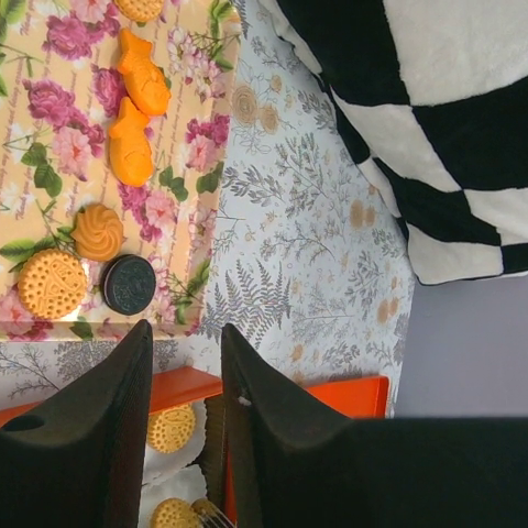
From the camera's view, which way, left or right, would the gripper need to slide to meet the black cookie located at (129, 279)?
left
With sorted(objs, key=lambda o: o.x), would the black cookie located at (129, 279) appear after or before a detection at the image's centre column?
before
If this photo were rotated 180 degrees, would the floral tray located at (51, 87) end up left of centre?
no
